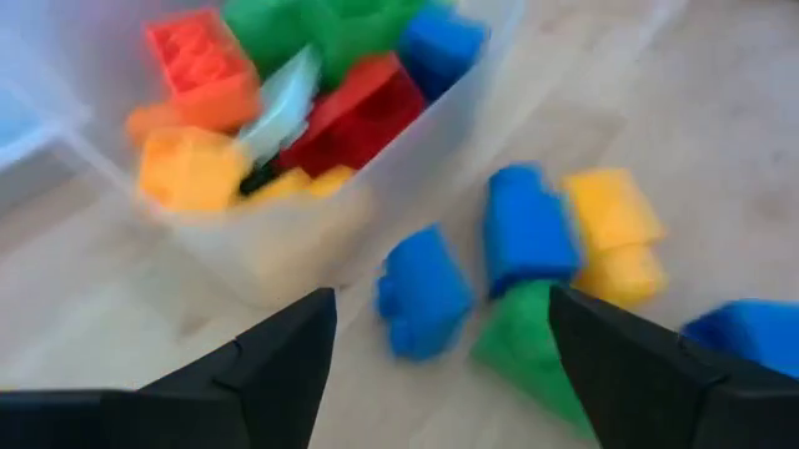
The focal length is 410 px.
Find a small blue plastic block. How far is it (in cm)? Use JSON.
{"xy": [422, 291], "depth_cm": 14.6}
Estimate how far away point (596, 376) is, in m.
0.09
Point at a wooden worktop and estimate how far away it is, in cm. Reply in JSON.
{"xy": [738, 137], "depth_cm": 26.8}
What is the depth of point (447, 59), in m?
0.19
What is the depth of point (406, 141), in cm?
17.7
